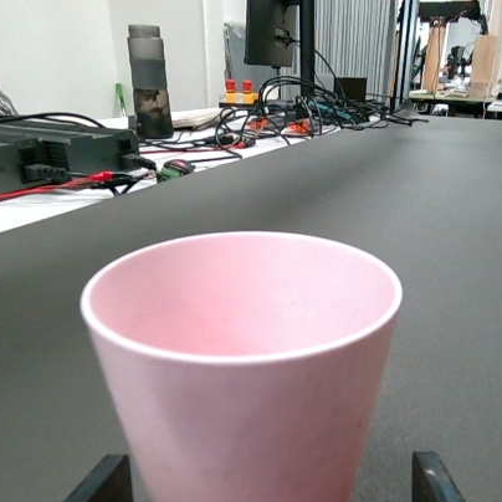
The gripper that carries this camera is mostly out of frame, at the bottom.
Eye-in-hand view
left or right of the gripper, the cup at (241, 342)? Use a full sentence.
Measured against the claw, the cup at (241, 342) lies left.
